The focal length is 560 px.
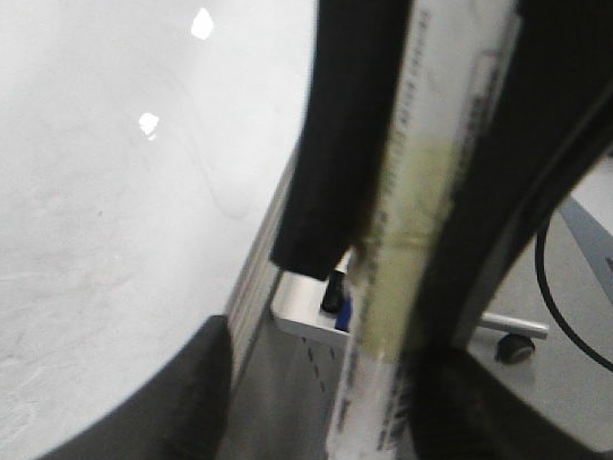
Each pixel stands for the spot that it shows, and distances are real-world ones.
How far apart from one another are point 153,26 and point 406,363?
24.1 cm

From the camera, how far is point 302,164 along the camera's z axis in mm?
103

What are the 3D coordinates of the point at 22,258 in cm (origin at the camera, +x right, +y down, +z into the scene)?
(-11.0, 1.1, 22.1)

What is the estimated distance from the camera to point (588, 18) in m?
0.080

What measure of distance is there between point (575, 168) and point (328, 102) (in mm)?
43

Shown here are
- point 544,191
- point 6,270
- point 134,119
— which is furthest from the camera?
point 134,119

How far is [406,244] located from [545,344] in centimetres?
114.2

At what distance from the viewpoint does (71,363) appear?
0.732 feet

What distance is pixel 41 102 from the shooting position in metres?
0.240

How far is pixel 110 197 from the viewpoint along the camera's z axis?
0.248 metres

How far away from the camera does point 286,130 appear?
1.054 feet

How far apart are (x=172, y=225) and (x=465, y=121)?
0.643 ft

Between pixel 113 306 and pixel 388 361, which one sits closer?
pixel 388 361

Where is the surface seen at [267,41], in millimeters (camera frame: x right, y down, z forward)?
(-23, -114, 330)

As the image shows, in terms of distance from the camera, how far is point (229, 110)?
29.9 cm

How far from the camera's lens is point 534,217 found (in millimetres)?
94

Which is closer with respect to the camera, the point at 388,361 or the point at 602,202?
the point at 388,361

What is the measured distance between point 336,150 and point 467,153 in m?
0.023

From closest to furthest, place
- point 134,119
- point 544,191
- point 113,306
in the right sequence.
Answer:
point 544,191, point 113,306, point 134,119

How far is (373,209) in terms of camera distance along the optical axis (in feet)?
0.326

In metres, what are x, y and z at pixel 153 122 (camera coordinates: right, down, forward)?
(-0.074, -0.052, 0.270)

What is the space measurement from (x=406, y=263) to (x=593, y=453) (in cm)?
3.8

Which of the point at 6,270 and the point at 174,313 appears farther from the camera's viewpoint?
the point at 174,313
